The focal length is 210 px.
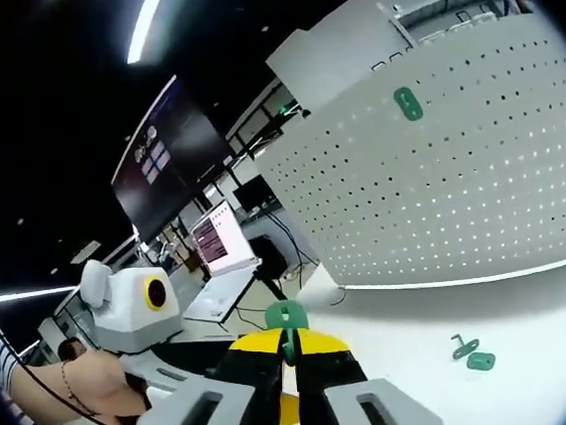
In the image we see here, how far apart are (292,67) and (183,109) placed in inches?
100.68

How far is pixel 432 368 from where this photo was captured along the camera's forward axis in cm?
18.5

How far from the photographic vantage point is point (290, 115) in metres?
3.704

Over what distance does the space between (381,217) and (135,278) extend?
341mm

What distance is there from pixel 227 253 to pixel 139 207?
1.361 feet

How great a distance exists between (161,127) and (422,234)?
737 millimetres

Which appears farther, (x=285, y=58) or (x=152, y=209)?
(x=285, y=58)

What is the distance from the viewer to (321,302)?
0.504 metres

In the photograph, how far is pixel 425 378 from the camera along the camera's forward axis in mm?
178

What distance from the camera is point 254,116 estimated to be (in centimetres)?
411.7

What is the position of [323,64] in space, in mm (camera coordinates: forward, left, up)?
(2221, -505, 1906)

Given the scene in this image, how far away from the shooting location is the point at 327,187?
0.365 metres

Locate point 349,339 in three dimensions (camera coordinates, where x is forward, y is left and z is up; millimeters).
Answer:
(343, -129, -244)

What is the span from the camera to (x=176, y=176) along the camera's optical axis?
0.612 m

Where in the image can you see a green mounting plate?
(284,319)

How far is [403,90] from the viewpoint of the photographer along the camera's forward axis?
201 millimetres

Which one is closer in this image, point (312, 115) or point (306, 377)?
point (306, 377)

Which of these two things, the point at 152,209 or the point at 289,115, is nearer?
the point at 152,209
